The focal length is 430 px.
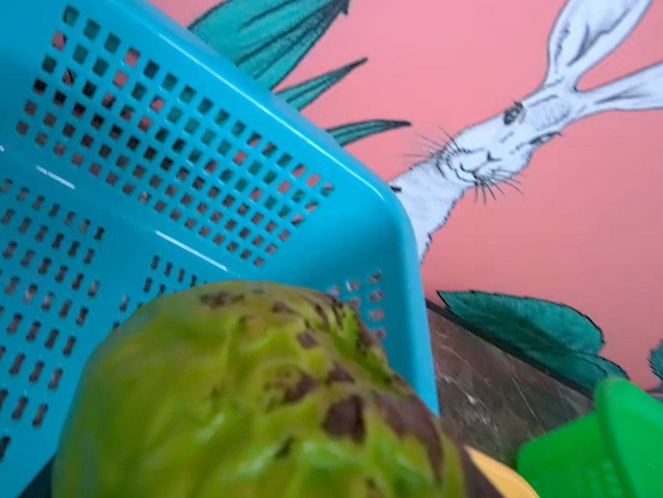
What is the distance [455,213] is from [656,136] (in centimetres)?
13.8

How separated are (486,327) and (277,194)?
0.37 metres

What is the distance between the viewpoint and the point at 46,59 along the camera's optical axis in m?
0.18

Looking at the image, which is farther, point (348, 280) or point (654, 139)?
point (654, 139)

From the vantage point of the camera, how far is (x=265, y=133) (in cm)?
22.2

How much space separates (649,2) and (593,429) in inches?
10.96

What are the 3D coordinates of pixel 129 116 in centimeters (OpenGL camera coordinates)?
(-10.5, 6.4, -20.4)

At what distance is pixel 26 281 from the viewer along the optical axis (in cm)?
19.3

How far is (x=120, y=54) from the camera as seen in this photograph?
180 millimetres

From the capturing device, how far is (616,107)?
317 millimetres

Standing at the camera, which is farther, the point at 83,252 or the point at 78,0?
the point at 83,252

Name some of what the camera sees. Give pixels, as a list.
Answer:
- bare green custard apple (251,456)

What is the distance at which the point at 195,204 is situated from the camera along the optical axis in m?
0.25

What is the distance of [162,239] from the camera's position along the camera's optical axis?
25.6 cm

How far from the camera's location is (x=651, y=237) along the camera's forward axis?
0.43m

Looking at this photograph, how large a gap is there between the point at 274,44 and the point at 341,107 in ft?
0.21

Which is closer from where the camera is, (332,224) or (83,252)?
(83,252)

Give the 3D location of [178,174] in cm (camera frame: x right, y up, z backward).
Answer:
(-8.8, 4.0, -23.4)
